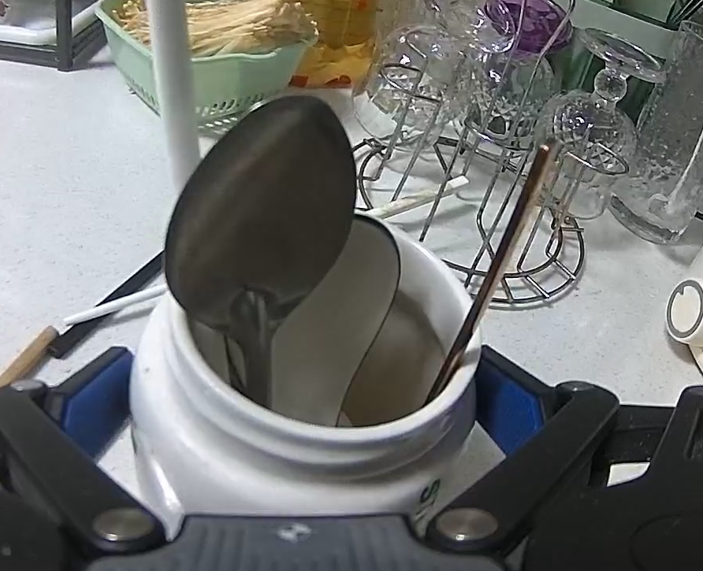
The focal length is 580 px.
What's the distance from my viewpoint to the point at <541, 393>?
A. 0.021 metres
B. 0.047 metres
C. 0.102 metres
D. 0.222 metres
C
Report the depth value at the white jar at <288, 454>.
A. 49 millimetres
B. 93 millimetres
B
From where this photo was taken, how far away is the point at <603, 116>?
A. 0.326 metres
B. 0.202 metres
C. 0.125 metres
A
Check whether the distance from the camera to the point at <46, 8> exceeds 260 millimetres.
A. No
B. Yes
B
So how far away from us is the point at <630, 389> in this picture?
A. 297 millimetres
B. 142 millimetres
A
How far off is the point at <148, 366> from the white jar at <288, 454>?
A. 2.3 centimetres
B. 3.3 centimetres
B
